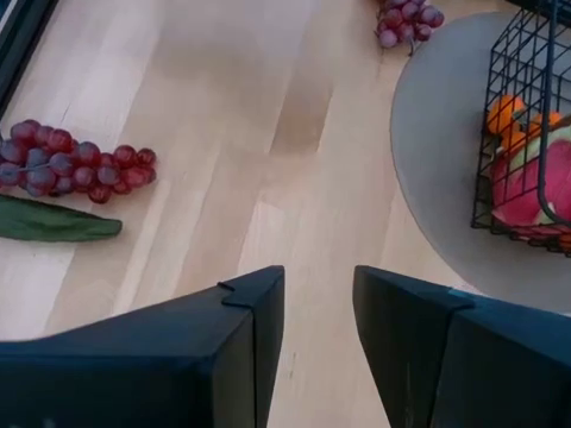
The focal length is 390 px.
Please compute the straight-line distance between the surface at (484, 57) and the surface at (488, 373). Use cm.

54.8

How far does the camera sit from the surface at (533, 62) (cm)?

50.1

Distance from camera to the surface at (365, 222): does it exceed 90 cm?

No

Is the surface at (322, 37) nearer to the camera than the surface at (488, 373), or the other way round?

surface at (488, 373)

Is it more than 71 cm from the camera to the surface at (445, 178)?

No

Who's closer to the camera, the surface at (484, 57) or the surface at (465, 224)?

surface at (465, 224)

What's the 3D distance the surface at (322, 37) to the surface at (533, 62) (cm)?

28.6

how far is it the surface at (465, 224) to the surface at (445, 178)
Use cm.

5.5

